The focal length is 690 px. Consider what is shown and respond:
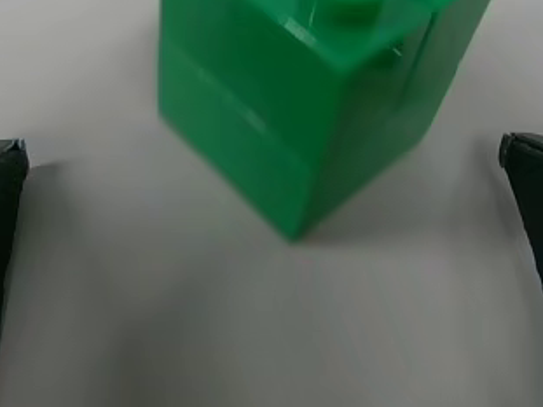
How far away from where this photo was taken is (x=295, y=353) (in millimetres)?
94

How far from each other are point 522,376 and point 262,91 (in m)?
0.052

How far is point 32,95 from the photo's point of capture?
10.8cm

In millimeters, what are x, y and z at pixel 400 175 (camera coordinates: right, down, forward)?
(20, -5, 110)

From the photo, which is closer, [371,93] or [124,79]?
[371,93]

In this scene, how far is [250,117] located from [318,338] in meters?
0.031

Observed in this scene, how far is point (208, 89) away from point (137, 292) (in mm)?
30

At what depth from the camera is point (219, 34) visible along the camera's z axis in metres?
0.087

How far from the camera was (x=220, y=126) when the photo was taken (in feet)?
0.317

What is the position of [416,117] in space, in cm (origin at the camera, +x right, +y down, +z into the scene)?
(2.1, -1.3, 10.1)

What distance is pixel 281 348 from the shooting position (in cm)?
9.4

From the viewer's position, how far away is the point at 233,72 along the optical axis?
8.9 cm

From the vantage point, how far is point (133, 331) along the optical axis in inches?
3.62

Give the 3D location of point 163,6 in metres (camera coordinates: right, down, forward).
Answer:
(-0.015, -0.027, 0.091)

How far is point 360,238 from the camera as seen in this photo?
105mm

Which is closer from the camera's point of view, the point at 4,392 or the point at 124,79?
the point at 4,392

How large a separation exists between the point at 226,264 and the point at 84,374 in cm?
2.4

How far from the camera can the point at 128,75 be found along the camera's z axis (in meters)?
0.113

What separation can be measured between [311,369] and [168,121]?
4.4cm
